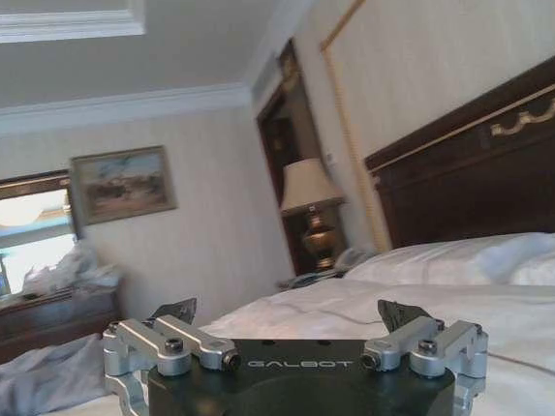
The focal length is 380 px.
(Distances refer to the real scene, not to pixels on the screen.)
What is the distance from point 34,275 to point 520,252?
307.8 centimetres

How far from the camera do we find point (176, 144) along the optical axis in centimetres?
359.8

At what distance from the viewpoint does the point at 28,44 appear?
8.057 ft

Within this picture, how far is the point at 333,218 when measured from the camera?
2.657 meters

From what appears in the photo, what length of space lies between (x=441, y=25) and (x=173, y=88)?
2.658 metres

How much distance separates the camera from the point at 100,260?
3228 mm

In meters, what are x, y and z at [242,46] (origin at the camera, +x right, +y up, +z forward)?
(-0.295, 1.358, 3.214)

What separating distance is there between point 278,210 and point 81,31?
219.9 centimetres

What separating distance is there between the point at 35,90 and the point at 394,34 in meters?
2.767

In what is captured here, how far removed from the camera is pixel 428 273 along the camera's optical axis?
4.210 feet

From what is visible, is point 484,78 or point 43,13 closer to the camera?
point 484,78

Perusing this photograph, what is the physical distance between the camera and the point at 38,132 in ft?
10.637

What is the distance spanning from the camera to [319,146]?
8.947 feet

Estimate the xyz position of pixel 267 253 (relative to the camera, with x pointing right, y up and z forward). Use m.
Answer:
(-0.096, -0.448, 3.686)

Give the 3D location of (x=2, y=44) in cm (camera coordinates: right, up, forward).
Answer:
(-176.5, 104.8, 240.0)

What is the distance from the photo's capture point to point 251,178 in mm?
3762

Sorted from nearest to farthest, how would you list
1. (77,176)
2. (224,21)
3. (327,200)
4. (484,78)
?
(484,78) → (327,200) → (224,21) → (77,176)

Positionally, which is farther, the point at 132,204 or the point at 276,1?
the point at 132,204

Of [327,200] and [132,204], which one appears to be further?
[132,204]

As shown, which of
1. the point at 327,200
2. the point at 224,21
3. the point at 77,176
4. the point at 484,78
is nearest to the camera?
the point at 484,78

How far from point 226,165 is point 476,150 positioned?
2579 millimetres

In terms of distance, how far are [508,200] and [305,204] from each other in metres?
1.168

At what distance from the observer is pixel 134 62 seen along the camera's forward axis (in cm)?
300.7
